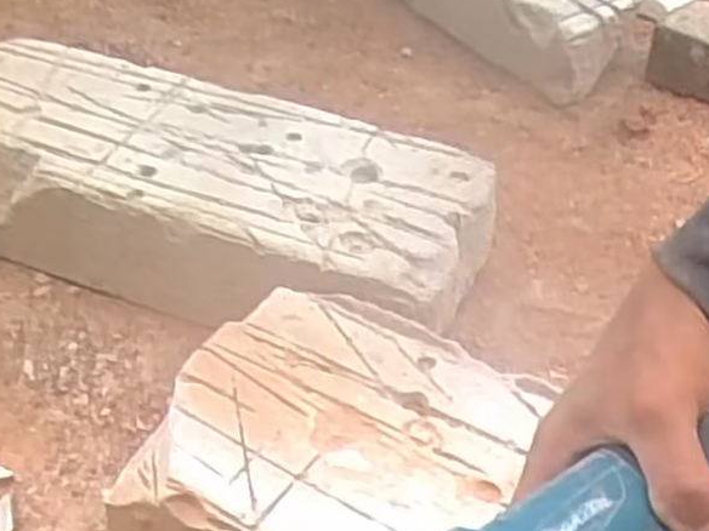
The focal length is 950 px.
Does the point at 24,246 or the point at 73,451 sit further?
the point at 24,246

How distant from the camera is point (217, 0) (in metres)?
1.307

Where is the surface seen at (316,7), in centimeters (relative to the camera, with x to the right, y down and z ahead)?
(-5.2, -35.0, 127.9)

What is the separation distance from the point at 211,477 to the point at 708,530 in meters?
0.261

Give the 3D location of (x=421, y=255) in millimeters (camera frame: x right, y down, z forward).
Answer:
(48, -7, 674)

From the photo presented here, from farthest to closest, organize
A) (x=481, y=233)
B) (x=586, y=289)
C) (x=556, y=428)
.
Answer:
(x=586, y=289)
(x=481, y=233)
(x=556, y=428)

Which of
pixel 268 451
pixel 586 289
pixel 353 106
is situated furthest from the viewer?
pixel 353 106

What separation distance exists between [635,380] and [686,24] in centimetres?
86.4

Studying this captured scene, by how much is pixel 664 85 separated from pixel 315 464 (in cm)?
80.7

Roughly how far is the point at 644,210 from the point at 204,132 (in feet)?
1.485

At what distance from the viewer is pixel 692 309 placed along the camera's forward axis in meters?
0.399

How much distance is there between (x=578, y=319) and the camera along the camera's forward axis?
809 mm

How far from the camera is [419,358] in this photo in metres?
0.598

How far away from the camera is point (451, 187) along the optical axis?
2.451 ft

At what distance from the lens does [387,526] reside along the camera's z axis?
19.48 inches

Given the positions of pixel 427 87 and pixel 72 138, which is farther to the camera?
pixel 427 87

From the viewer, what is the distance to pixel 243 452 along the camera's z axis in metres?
0.526

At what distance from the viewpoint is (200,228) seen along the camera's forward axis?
2.229ft

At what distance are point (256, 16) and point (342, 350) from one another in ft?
2.614

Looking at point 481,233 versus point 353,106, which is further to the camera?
point 353,106

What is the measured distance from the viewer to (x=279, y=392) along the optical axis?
56.5 cm

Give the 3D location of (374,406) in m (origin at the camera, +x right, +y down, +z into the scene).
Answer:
(0.012, 0.084, 0.562)

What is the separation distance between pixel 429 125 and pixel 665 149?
0.871 ft
